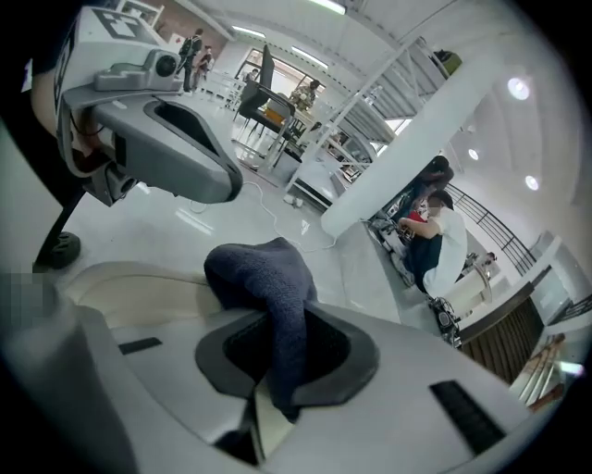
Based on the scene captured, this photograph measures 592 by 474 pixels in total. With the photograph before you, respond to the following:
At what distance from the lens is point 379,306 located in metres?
0.602

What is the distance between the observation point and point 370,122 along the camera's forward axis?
42.75 inches

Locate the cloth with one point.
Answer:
(262, 278)

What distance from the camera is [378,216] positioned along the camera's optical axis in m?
1.336

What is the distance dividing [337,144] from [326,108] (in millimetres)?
4756

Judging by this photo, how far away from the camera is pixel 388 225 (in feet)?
3.554

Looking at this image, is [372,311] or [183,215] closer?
[183,215]

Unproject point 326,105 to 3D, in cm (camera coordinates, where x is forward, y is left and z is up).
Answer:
(388.6, -111.9, 460.0)

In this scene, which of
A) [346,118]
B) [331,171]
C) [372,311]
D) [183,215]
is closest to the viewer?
[183,215]

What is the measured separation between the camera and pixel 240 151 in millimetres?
1323

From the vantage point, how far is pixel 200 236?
525mm

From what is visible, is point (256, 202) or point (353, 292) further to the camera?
point (256, 202)

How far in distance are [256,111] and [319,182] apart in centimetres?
97.7

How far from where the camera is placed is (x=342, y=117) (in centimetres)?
87.6

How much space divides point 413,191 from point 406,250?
3.907ft

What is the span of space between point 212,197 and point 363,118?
175.3 cm

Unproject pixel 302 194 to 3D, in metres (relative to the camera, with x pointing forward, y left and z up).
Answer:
(1.443, -0.076, 0.411)

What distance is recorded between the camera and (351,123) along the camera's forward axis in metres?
1.502
